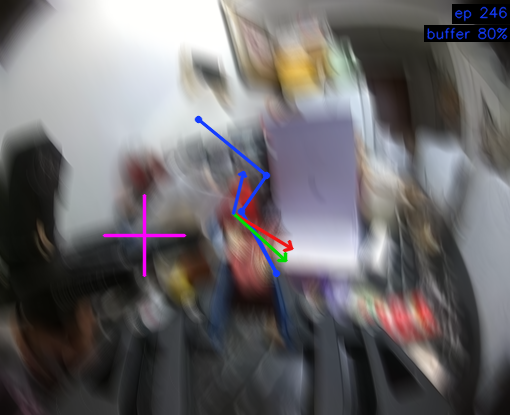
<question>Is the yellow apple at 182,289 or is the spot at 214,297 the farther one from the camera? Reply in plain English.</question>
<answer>Of the yellow apple at 182,289 and the spot at 214,297, the camera is farther from the yellow apple at 182,289.</answer>
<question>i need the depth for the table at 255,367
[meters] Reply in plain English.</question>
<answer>From the lens, the table at 255,367 is about 0.215 m away.</answer>
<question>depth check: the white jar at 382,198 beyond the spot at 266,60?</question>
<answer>no</answer>
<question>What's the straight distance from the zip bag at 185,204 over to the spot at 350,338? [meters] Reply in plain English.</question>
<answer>The segment joining the zip bag at 185,204 and the spot at 350,338 has a length of 0.141 m.</answer>
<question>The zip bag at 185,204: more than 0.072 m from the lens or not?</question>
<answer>yes</answer>
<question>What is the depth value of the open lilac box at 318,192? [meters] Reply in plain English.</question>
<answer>From the lens, the open lilac box at 318,192 is about 0.462 m away.</answer>
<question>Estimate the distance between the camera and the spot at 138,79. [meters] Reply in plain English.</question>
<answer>The camera sees the spot at 138,79 at a depth of 0.377 m.</answer>
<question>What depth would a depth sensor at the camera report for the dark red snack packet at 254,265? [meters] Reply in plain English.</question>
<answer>Relative to the camera, the dark red snack packet at 254,265 sits at a depth of 0.121 m.</answer>
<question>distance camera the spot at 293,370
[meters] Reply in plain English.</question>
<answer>Measured from the camera, the spot at 293,370 is 0.199 m away.</answer>
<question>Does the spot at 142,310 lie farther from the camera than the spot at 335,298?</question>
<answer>yes</answer>
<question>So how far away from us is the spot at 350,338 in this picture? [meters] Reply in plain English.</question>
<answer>The estimated depth of the spot at 350,338 from the camera is 0.061 m.</answer>
